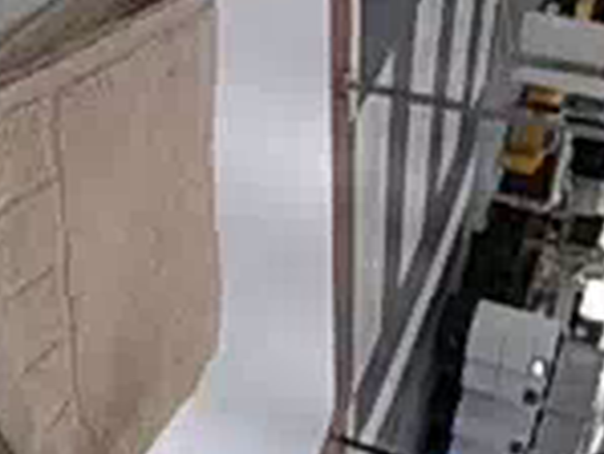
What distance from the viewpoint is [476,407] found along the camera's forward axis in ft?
31.041

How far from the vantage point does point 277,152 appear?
0.566m

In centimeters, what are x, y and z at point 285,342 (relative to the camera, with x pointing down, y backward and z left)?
(9.0, -69.5, 1.6)

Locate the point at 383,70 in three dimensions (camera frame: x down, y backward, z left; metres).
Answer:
(-0.746, -4.292, -0.365)

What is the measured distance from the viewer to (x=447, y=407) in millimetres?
9579

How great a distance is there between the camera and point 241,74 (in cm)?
48.0

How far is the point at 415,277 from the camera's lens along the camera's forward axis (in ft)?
21.827

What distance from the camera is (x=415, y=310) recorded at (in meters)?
7.038

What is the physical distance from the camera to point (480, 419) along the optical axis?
31.266 feet

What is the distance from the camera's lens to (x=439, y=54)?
5400mm

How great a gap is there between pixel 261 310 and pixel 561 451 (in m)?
9.993

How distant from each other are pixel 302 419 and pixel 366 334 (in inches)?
185.59

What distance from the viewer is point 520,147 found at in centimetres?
923.0

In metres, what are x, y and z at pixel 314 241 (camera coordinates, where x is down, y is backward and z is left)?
(0.011, -0.688, -0.006)
